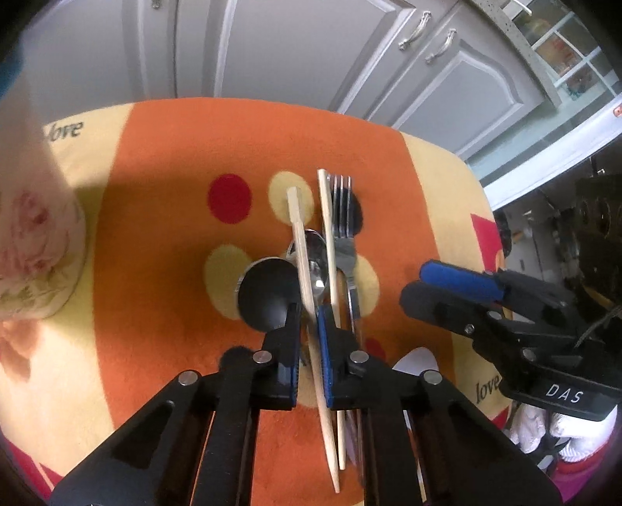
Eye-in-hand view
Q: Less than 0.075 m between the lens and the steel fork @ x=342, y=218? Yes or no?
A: No
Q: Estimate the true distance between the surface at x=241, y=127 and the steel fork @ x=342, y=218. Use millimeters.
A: 104 mm
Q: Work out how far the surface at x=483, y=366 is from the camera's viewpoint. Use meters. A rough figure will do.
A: 0.18 m
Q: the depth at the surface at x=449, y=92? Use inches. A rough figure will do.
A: 16 in
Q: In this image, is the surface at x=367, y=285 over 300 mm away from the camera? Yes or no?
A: No
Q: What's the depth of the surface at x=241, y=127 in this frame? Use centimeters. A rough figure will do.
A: 16 cm
